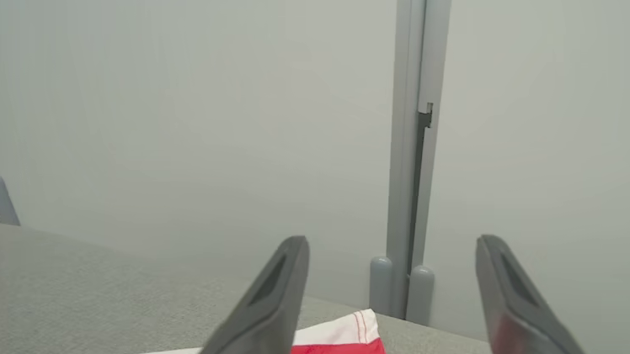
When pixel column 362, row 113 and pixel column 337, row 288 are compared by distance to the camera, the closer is pixel column 362, row 113.
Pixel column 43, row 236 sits 53.4 centimetres from the camera.
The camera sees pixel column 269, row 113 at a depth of 67.3 centimetres.
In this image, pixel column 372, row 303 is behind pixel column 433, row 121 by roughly 14.3 centimetres.
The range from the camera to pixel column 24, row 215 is 110.0 centimetres.
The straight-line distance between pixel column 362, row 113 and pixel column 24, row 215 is 92.6 centimetres.
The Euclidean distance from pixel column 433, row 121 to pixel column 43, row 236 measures 49.6 centimetres.
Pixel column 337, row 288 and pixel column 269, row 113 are 32.2 centimetres apart.
